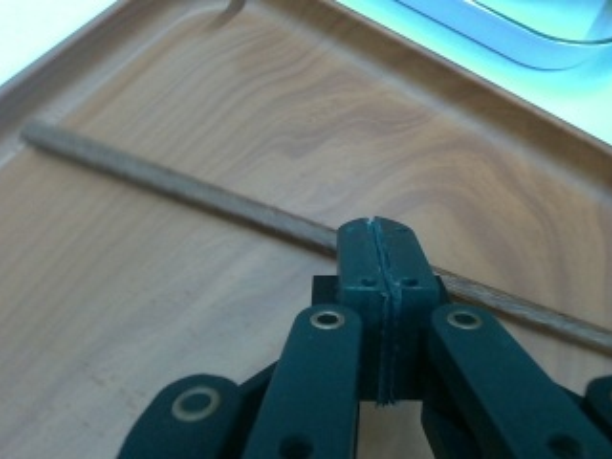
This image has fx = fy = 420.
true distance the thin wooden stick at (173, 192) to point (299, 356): 7.8 centimeters
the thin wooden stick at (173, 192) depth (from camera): 12.3 centimeters
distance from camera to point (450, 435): 6.6 centimeters
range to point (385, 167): 12.6 centimeters
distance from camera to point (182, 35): 14.7 centimeters
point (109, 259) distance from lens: 11.6 centimeters
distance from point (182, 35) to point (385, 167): 8.6 centimeters
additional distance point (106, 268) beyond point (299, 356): 5.3 centimeters
